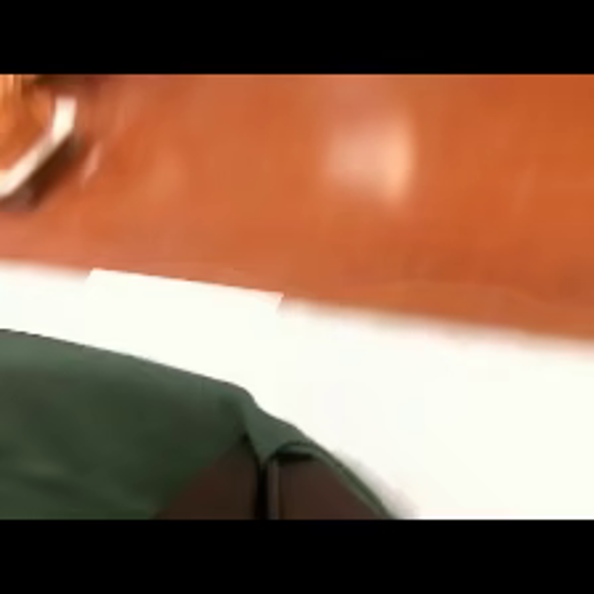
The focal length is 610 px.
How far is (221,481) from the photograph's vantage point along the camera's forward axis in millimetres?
150
